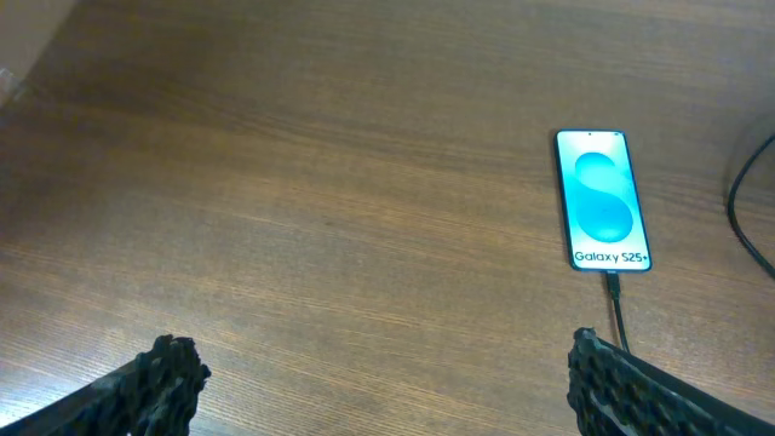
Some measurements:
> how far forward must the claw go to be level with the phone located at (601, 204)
around 296 mm
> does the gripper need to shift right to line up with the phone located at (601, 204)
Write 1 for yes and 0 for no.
1
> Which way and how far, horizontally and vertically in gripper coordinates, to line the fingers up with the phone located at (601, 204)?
right 217 mm; down 90 mm
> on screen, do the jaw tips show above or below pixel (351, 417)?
above
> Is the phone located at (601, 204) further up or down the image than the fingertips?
up
